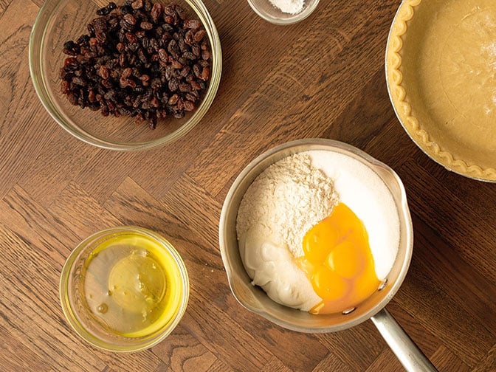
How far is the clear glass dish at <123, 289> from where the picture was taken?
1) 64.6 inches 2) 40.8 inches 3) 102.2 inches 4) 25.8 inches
4
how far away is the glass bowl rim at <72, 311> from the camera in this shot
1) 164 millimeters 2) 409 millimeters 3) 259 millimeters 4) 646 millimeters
4
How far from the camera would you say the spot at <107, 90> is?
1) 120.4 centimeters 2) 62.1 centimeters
2
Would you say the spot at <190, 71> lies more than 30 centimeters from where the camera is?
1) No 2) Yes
2
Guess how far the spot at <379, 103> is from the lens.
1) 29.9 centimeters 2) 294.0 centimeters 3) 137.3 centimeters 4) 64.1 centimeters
4
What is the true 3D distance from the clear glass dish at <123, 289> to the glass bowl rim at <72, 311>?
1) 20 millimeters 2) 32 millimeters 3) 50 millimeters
3
